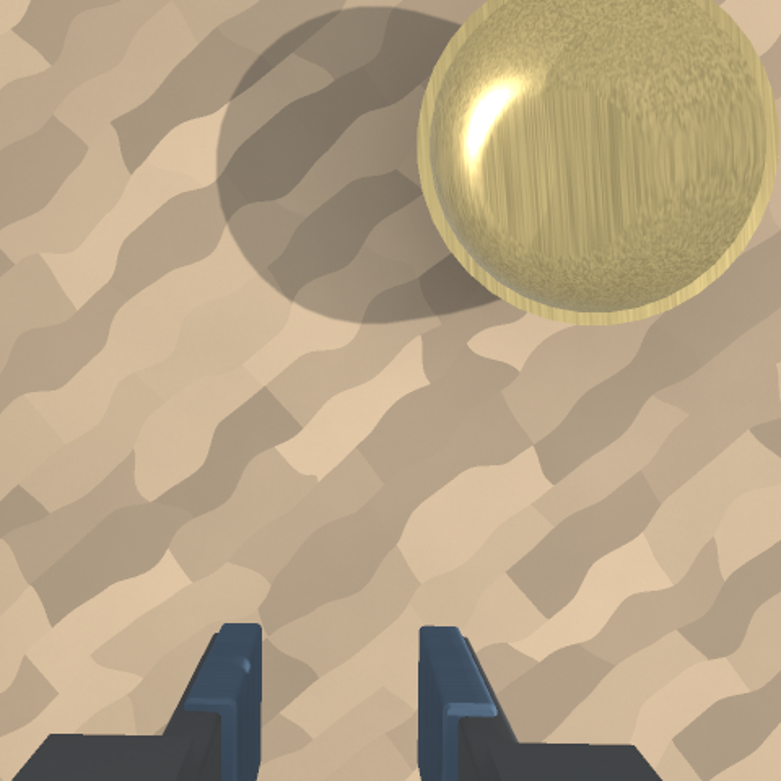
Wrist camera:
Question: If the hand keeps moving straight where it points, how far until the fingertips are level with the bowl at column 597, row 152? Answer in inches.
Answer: About 2.4 in.

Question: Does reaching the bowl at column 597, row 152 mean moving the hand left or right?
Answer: Right.

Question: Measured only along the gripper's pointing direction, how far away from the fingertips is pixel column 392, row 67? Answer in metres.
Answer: About 0.063 m.

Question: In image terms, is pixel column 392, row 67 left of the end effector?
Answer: No.

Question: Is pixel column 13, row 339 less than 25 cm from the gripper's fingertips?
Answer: Yes.

